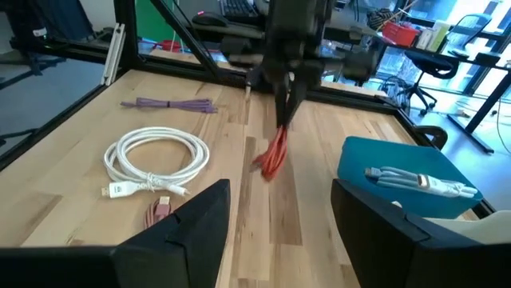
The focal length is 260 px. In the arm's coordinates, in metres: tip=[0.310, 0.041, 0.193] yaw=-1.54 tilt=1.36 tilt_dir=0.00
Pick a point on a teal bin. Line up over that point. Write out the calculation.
Teal bin: at (368, 153)
Spot straight below the gripper: below the image
Error right in the image ~ 0.204 m
Error up in the image ~ 0.293 m
Image right, in the arm's axes = (cos(yaw), sin(yaw)) = (cos(-1.54), sin(-1.54)) = (0.031, -1.000)
Image up, in the arm's axes = (-sin(yaw), cos(yaw)) = (1.000, 0.031)
Move = error right * image right + error up * image up = 0.204 * (0.031, -1.000) + 0.293 * (1.000, 0.031) = (0.299, -0.195) m
Target = tip + move = (0.310, 0.041) + (0.299, -0.195) = (0.609, -0.154) m
Length of the move = sqrt(0.299**2 + (-0.195)**2) = 0.357 m
Lined up to begin with (within 0.02 m)? 0.357 >= 0.02, so no
